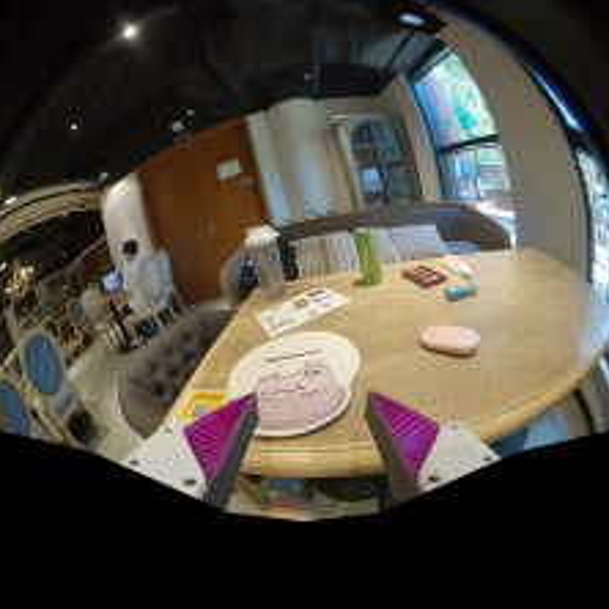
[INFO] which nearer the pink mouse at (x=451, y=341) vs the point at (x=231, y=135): The pink mouse at (x=451, y=341)
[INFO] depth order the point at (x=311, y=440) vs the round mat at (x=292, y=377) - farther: The round mat at (x=292, y=377)
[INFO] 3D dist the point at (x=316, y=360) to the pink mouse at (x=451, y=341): 228 millimeters
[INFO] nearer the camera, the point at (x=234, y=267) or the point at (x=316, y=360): The point at (x=316, y=360)
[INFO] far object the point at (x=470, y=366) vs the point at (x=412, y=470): The point at (x=470, y=366)
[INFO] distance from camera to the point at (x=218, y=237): 3111 millimeters
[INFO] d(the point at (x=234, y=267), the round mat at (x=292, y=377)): 1264 millimeters
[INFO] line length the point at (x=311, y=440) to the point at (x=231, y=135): 3545 millimeters
